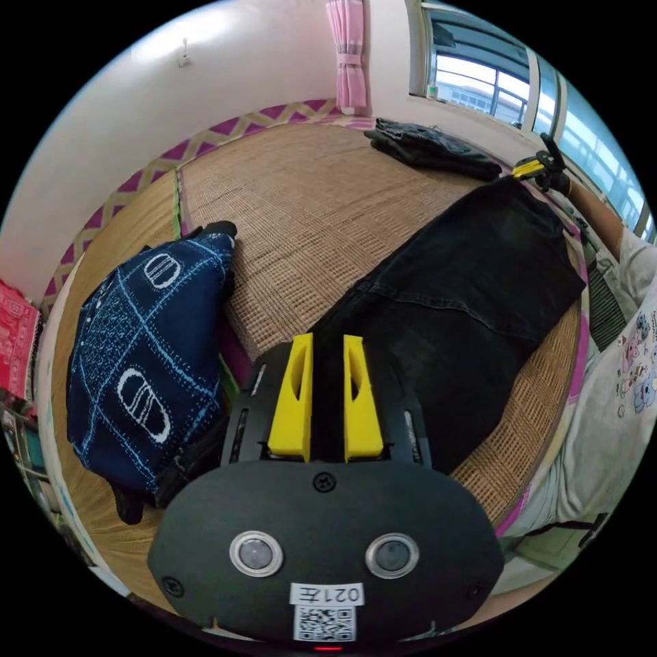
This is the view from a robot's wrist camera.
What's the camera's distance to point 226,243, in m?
0.198 meters
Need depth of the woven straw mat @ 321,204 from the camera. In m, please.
0.279 meters
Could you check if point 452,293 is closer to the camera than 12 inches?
yes
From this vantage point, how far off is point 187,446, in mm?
101 millimeters
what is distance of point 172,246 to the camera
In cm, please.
17.9 centimeters
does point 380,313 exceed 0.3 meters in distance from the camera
no
